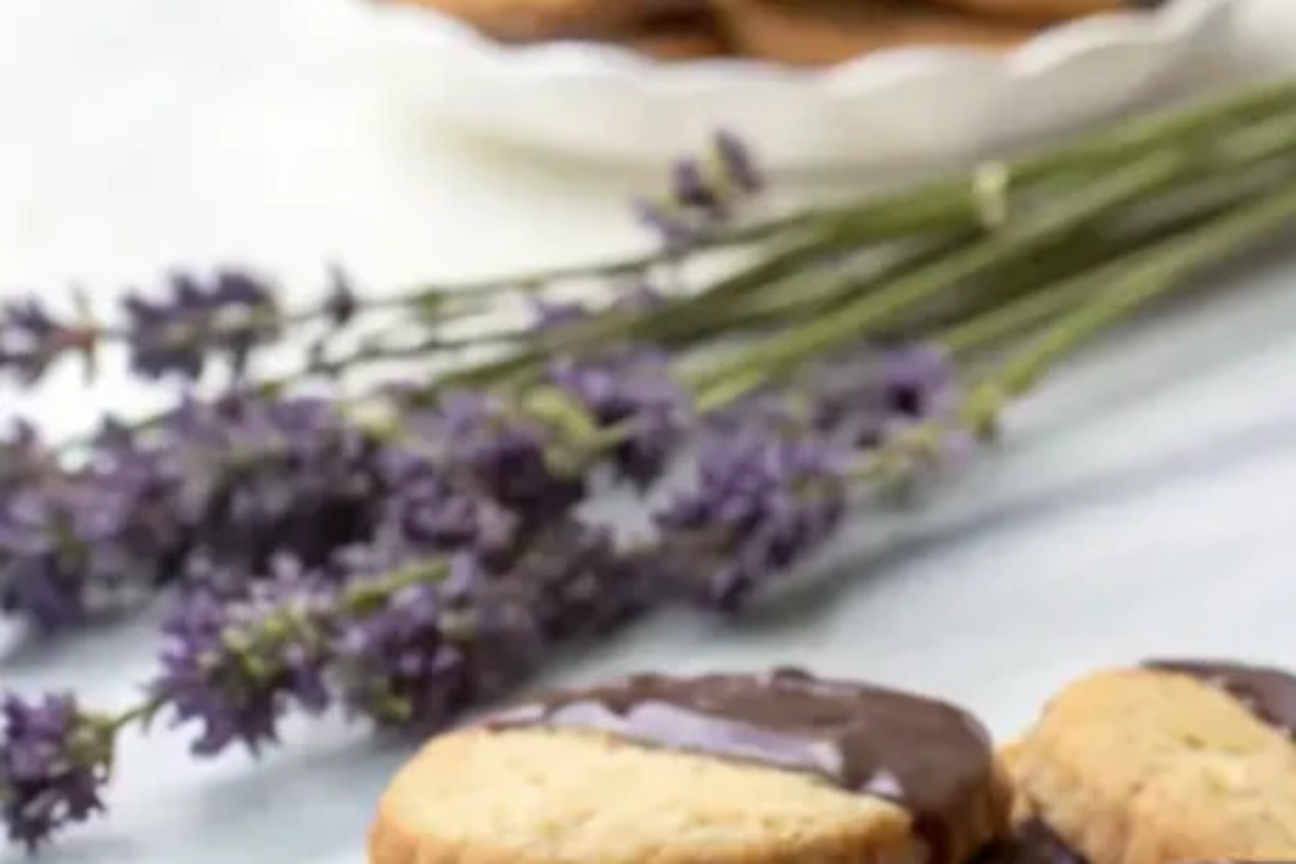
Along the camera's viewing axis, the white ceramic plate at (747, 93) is 0.75 m out.
